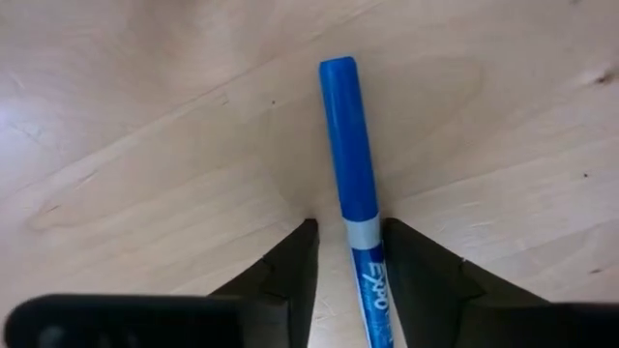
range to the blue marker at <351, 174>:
8.7 cm.
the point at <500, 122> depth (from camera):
9.3 cm.
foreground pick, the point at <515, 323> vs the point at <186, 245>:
The point at <515, 323>.
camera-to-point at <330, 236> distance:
10.6 cm.
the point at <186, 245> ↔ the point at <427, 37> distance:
9.9 cm.
